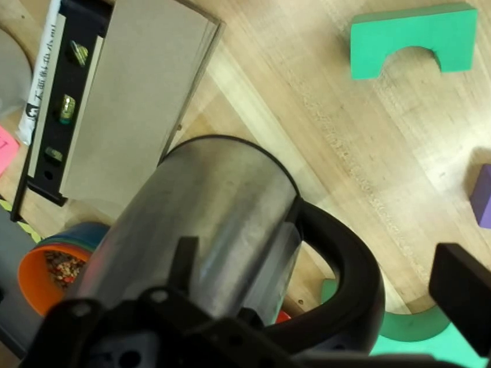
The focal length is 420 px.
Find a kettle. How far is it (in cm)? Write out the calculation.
Location: (218, 197)
Edges: (123, 211), (380, 273)
Size in pixels = √((380 - 123)² + (273 - 211)²) = 264 px
Actual size ≈ 18.9 cm
Depth = focal length · actual size / size in pixels = 420 · 18.9 / 264 = 30.1 cm
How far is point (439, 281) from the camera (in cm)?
15.5
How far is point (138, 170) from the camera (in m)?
0.413
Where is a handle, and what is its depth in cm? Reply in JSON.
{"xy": [339, 326], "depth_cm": 23.3}
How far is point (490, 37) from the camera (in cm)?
29.6
